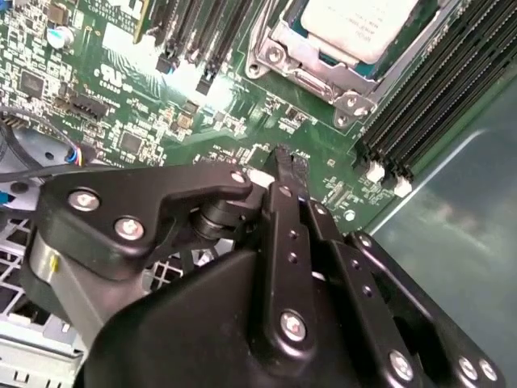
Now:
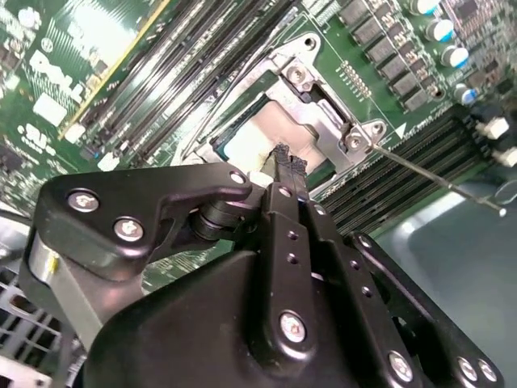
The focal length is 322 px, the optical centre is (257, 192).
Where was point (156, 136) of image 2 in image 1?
[224, 36]
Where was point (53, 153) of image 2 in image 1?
[130, 90]
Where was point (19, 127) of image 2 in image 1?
[95, 70]
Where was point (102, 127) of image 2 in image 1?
[170, 38]
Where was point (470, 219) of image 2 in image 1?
out of view
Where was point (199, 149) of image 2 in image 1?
[273, 32]
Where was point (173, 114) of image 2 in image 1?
[237, 0]
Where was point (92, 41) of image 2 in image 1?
out of view
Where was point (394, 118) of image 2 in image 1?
out of view
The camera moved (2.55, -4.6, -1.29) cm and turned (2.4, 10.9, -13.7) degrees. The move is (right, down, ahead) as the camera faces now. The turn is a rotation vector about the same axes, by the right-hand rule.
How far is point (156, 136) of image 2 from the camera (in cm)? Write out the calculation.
In image 1: (224, 36)
Lens distortion: small
Without the rotation = (224, 36) rotated by (-2.4, -10.9, 13.7) degrees = (199, 38)
Disparity in y = 38 - 136 = -98 px
Pixels from centre = 38 - 192 = -154 px
Depth = (focal length · move down - pixels from centre · move ahead) / disparity = (322 · (-4.6) - (-154) · (-1.29)) / (-98) = (-1481.2 - 198.66) / (-98) = -1679.86 / (-98) = 17.1 cm
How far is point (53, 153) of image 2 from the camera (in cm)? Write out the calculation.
In image 1: (130, 90)
Lens distortion: small
Without the rotation = (130, 90) rotated by (-2.4, -10.9, 13.7) degrees = (86, 59)
Disparity in y = 59 - 153 = -94 px
Pixels from centre = 59 - 192 = -133 px
Depth = (focal length · move down - pixels from centre · move ahead) / disparity = (322 · (-4.6) - (-133) · (-1.29)) / (-94) = (-1481.2 - 171.57) / (-94) = -1652.77 / (-94) = 17.6 cm
